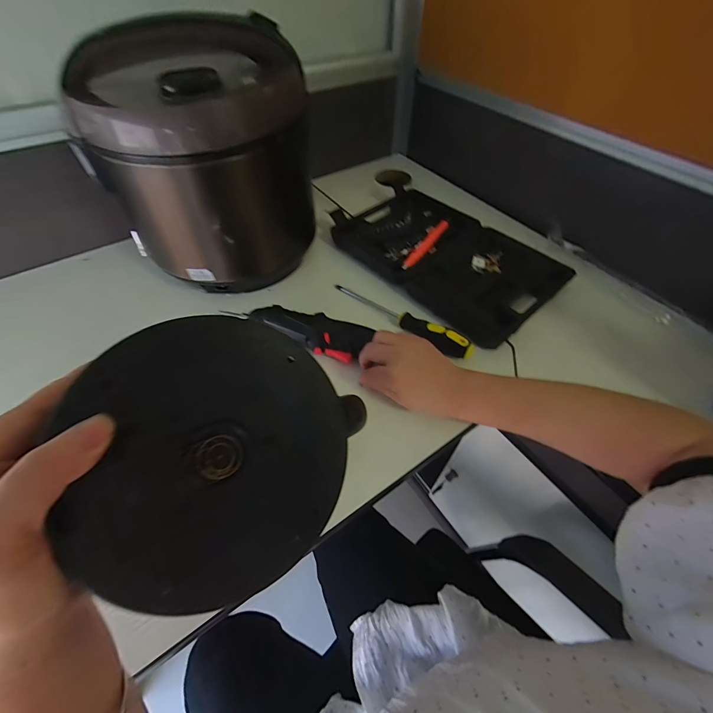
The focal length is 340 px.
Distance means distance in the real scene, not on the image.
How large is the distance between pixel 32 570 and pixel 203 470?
71 mm

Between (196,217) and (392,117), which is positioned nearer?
(196,217)

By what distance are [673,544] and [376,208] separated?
62.1 cm

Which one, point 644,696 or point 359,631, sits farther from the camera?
point 359,631

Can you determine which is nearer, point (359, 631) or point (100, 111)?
point (100, 111)

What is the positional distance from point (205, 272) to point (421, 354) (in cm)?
31.0

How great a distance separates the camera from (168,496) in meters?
0.172

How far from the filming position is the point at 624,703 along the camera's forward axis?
0.191 metres

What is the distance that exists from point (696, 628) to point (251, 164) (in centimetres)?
56.2

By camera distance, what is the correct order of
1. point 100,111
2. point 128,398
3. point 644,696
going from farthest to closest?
point 100,111, point 644,696, point 128,398

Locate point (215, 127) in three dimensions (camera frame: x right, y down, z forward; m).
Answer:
(-0.159, -0.258, 0.379)

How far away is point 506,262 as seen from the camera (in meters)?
0.533

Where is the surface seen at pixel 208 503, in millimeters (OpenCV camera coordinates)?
(-80, 79, 181)

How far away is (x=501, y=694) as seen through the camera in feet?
0.709

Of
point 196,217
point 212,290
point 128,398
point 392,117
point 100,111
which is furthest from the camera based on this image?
point 392,117

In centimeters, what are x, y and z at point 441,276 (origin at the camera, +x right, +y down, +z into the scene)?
(12.7, -12.0, 50.6)

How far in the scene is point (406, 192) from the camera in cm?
63.8

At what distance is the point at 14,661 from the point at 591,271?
68.0 centimetres

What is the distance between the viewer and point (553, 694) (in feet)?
0.683

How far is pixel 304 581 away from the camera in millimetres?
643

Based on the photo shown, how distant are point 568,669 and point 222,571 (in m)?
0.236

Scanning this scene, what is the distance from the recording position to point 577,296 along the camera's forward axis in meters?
0.501

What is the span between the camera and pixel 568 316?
50.0cm
